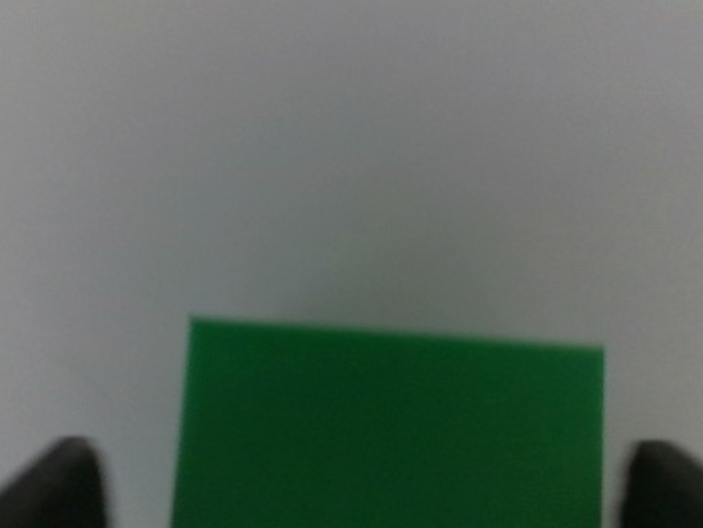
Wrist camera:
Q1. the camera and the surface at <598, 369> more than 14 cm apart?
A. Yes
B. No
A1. B

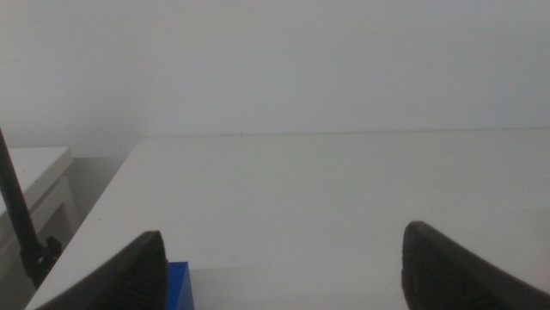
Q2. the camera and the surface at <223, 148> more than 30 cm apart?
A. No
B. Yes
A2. B

